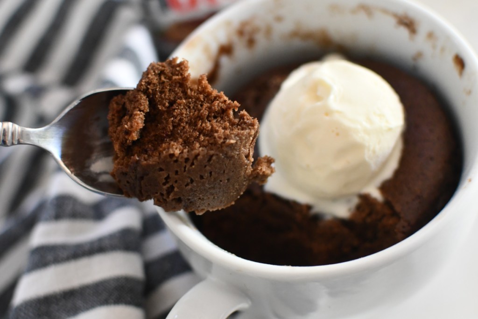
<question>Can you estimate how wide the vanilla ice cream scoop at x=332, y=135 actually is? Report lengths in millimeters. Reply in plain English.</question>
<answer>43 millimeters</answer>
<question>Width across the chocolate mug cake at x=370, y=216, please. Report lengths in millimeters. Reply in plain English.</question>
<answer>That'd be about 79 millimeters.</answer>
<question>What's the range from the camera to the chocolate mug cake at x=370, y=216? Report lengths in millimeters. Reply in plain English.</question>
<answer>Maybe 211 millimeters.</answer>
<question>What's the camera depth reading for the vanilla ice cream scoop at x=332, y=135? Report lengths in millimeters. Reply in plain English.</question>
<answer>Roughly 209 millimeters.</answer>
